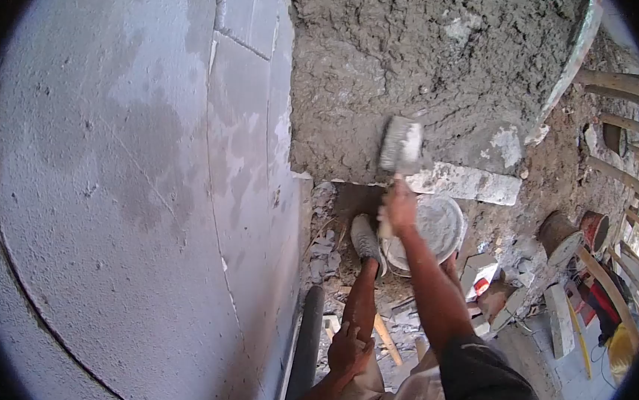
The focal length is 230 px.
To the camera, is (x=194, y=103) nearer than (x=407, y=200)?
Yes

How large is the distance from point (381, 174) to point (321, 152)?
16.2 cm

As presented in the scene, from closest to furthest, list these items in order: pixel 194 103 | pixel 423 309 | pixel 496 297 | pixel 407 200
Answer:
pixel 194 103
pixel 423 309
pixel 407 200
pixel 496 297

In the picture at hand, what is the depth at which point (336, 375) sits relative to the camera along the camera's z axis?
41.4 centimetres

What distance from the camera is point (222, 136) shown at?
0.744 ft

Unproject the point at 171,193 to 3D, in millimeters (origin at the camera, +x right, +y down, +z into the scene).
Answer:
(-116, -5, 151)

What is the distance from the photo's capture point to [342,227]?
0.936 metres

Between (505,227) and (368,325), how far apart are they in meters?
0.792

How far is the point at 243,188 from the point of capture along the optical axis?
30.8cm

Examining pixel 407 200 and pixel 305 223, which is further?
pixel 305 223

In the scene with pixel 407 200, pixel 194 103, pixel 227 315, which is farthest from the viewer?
pixel 407 200

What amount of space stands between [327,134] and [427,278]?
1.300 ft

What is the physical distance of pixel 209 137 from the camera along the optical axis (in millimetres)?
201

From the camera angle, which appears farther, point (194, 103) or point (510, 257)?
point (510, 257)

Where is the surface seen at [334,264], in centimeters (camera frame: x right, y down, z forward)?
(6.6, 28.6, 98.7)

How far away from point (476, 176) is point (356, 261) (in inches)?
23.65

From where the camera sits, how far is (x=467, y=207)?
0.807 metres

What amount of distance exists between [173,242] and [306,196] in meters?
0.718

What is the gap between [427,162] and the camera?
0.549 m

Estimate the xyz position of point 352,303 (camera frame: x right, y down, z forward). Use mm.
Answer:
(104, 328, 670)

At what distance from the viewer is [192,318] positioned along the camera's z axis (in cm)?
17.5

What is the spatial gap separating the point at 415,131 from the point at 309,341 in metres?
0.768

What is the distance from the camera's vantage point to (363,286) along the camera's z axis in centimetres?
71.8
